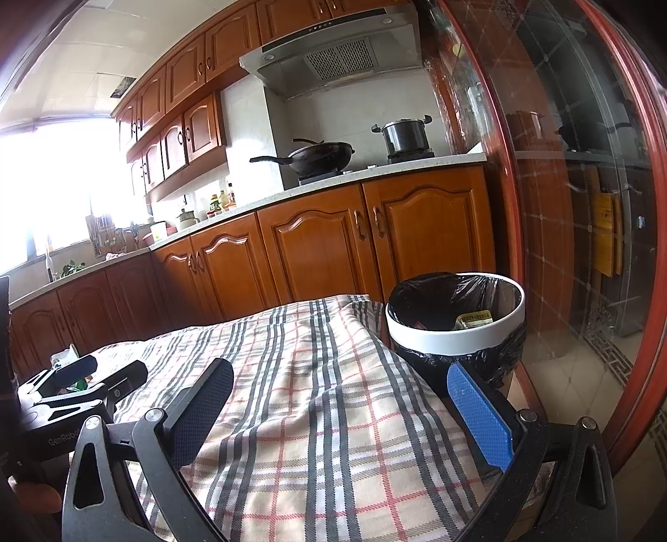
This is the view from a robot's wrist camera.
**Question:** camera to the surface at <544, 180> distance pls
Roughly is fine.
**Answer:** 17 inches.

**Question:** How do the surface at <228, 89> and the surface at <355, 242> compare, which is closer to the camera?
**Answer:** The surface at <355, 242>.

**Question:** I'd like the distance from the camera to the surface at <437, 97>. Roughly is fine.
**Answer:** 42 inches.

**Question:** Is the surface at <304, 128> farther from the camera than the surface at <319, 436>, or is it the other way around?
**Answer:** The surface at <304, 128>.

**Question:** Estimate depth: the surface at <415, 178>. Roughly is fine.
**Answer:** 32 inches.

